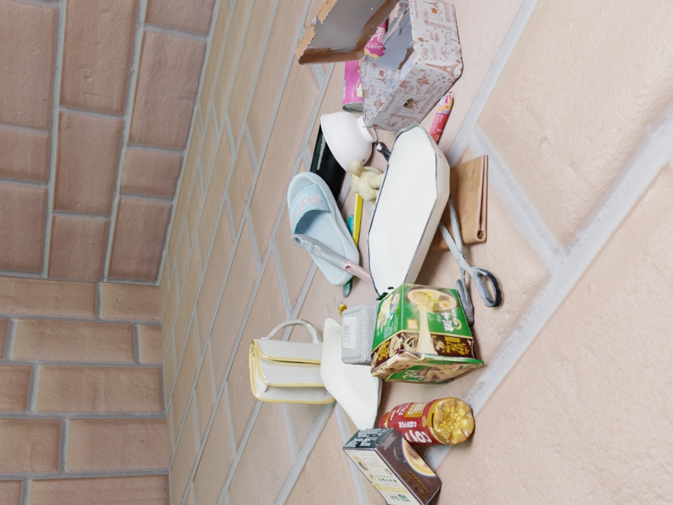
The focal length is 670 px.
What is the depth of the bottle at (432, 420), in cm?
89.4
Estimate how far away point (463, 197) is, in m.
0.877
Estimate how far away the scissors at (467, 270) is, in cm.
85.1
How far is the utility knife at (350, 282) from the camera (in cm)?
123.1
